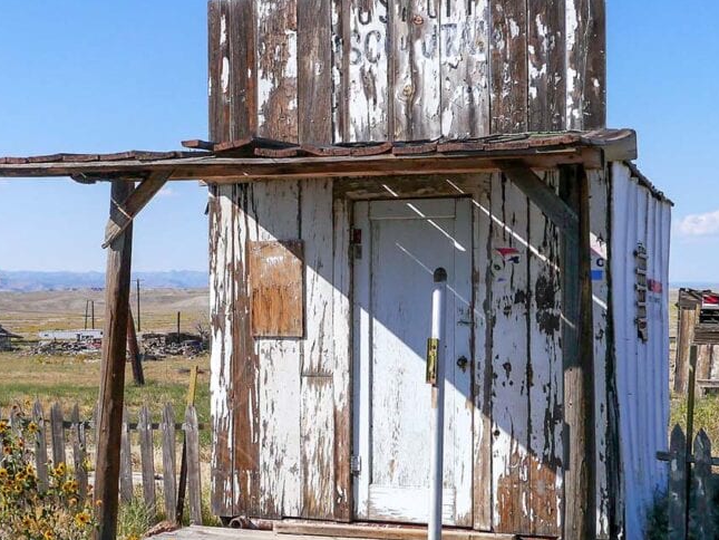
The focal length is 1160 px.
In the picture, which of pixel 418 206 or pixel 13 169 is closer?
pixel 13 169

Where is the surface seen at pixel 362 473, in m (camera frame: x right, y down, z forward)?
(0.02, 1.58, 9.02)

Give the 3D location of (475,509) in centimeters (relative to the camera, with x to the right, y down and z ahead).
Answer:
(86, 178, 870)

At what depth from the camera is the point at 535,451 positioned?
8550 mm

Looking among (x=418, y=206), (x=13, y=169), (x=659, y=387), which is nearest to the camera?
(x=13, y=169)

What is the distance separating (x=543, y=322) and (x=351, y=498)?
202cm

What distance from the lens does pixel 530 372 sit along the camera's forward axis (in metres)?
8.58

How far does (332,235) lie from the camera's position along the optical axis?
30.0 feet

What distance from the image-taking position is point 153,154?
7.38m

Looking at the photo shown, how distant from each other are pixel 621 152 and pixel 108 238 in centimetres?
337

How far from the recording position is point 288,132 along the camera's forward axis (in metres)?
9.50

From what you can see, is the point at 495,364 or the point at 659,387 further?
the point at 659,387

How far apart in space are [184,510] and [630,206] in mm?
4528

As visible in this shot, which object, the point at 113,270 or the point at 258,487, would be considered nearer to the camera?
the point at 113,270

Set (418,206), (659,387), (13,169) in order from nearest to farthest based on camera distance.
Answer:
(13,169), (418,206), (659,387)

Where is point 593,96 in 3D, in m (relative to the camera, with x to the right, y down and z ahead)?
(1.70, -1.26, 8.62)

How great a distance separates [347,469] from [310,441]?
0.37 m

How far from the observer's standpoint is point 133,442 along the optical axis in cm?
1708

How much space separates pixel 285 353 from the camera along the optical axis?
9.26m

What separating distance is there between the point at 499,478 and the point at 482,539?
0.48 meters

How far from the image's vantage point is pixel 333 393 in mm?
9100

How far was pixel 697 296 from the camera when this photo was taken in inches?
942

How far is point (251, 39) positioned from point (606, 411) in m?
4.13
